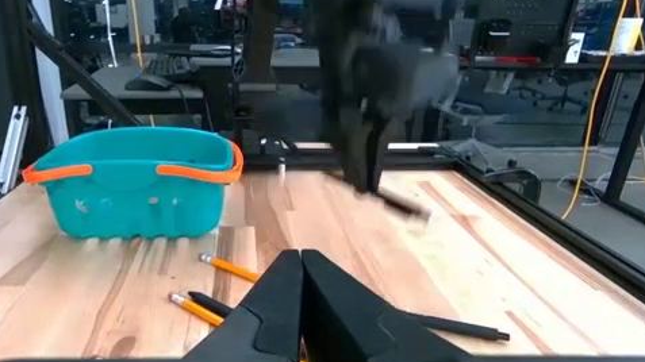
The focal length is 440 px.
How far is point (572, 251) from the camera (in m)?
0.502
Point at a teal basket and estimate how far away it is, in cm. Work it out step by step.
Position in the image: (135, 180)
Opposite edges: (26, 182), (234, 182)
Size in pixels = 234 − 26 = 208 px
Real size ≈ 21.8 cm
Depth = focal length × real size / size in pixels = 440 × 21.8 / 208 = 46.1 cm
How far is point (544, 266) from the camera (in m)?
0.473
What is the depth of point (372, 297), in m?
0.078
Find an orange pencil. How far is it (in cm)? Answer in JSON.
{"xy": [177, 299], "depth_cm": 40.5}
